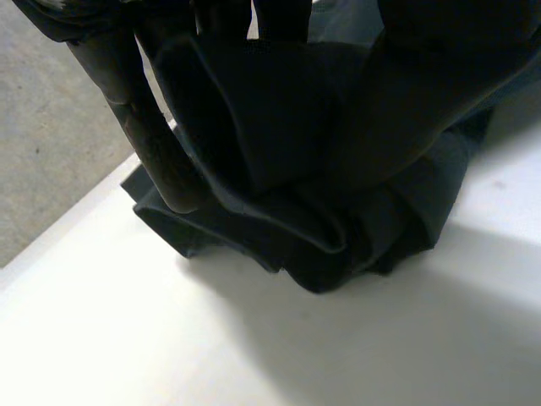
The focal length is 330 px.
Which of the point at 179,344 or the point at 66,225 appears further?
the point at 66,225

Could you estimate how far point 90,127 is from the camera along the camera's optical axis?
56.7cm

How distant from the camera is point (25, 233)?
547 mm

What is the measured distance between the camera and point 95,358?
177 mm

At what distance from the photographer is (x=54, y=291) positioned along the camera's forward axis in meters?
0.29

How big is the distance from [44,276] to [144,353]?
10.32 inches

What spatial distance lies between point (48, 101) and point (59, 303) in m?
0.41

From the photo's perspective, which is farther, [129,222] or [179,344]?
[129,222]

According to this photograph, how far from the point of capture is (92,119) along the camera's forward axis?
0.57m

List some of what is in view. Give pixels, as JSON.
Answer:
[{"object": "cloth", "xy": [279, 169]}]

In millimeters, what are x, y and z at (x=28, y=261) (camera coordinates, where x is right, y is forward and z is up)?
(-335, 453, -77)

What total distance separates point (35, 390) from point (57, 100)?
0.49 m

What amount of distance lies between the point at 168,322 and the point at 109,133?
517 millimetres

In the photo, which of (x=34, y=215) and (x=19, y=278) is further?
(x=34, y=215)

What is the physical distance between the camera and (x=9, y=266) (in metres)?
0.51

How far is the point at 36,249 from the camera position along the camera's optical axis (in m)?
0.48

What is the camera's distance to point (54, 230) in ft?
1.65

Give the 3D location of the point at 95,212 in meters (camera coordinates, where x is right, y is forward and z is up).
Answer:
(-0.226, 0.425, -0.009)
